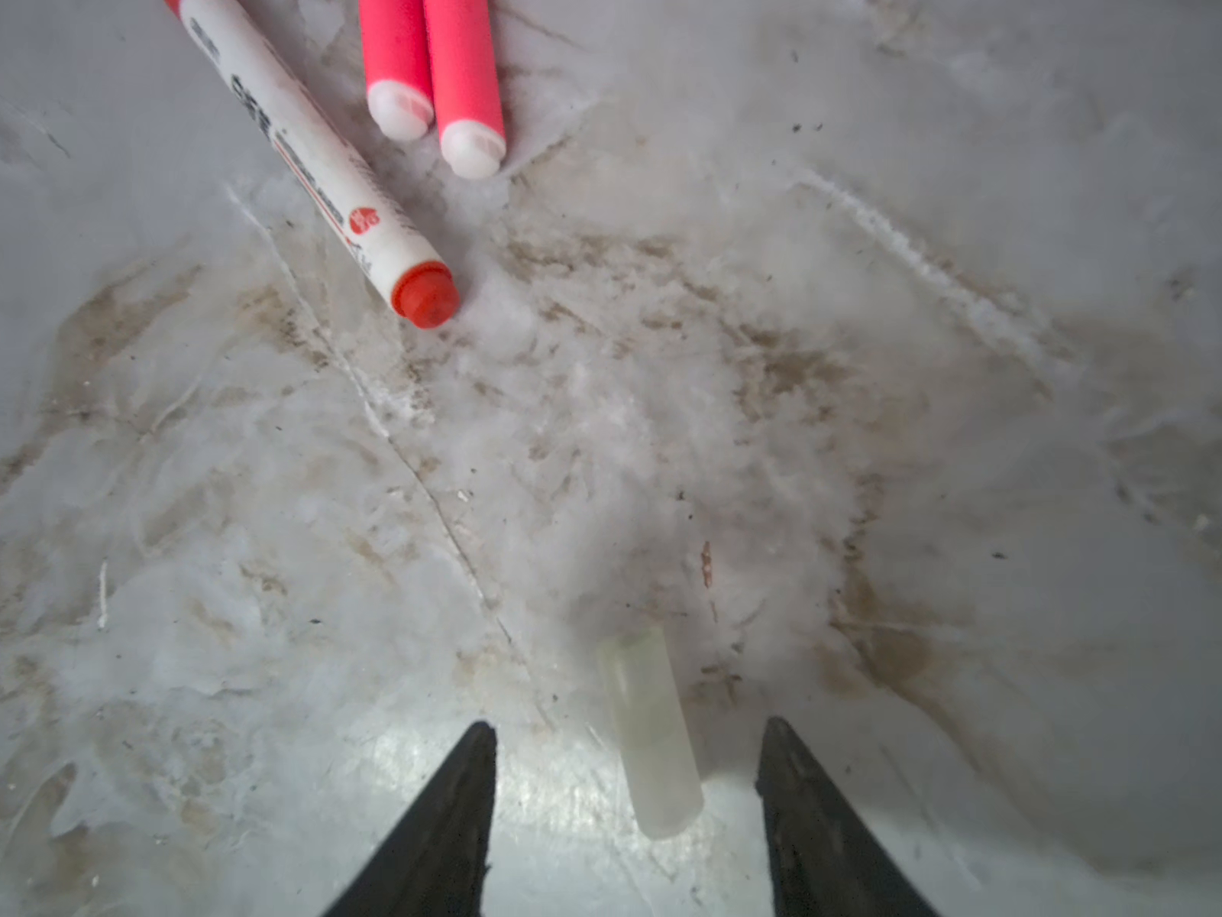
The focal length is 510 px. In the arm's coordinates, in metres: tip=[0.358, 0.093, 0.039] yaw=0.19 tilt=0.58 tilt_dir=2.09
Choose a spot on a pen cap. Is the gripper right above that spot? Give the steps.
Pen cap: pixel (650, 714)
Where the gripper would land: (653, 702)
Offset right in the picture ≈ -0.001 m
Offset up in the picture ≈ -0.003 m
Picture right, in the arm's axes = (cos(yaw), sin(yaw)) = (cos(0.19), sin(0.19)) = (0.982, 0.189)
Picture up, in the arm's axes = (-sin(yaw), cos(yaw)) = (-0.189, 0.982)
Move = offset right * picture right + offset up * picture up = -0.001 * (0.982, 0.189) + (-0.003) * (-0.189, 0.982) = (0.000, -0.003) m
New position = tip + move = (0.358, 0.093) + (0.000, -0.003) = (0.358, 0.090) m
Length of the move = sqrt(0.000^2 + (-0.003)^2) = 0.003 m
Lined up (within 0.02 m)? 0.003 < 0.02, so yes
